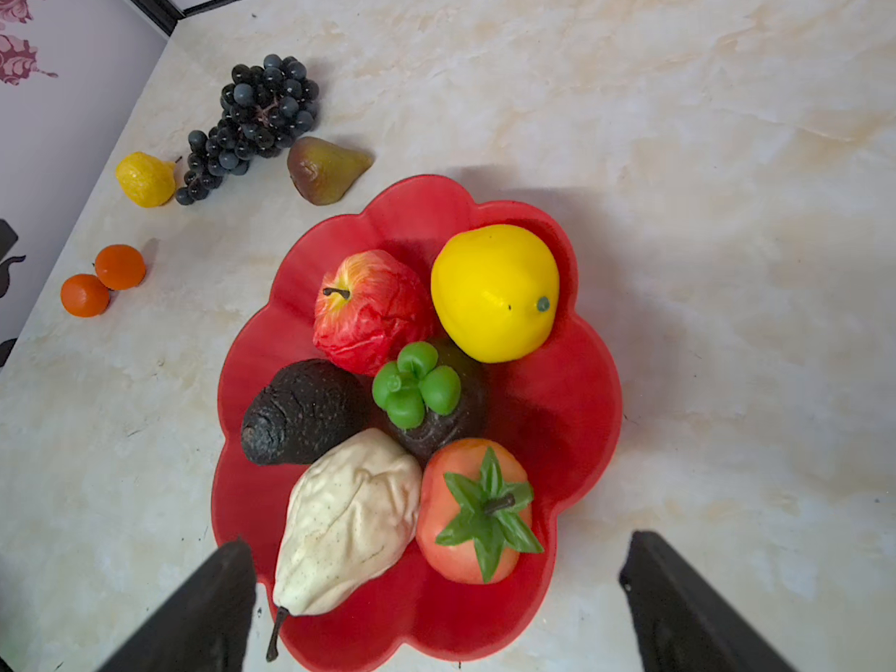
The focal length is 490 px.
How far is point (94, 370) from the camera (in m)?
0.492
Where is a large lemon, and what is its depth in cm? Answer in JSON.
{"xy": [493, 286], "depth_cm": 23.0}
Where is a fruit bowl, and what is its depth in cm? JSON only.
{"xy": [556, 391], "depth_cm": 26.1}
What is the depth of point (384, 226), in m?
0.334
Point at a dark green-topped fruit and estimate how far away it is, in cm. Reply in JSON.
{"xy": [310, 409], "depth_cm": 27.6}
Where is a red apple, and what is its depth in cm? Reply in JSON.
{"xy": [373, 310], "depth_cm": 27.5}
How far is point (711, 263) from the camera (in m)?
0.269
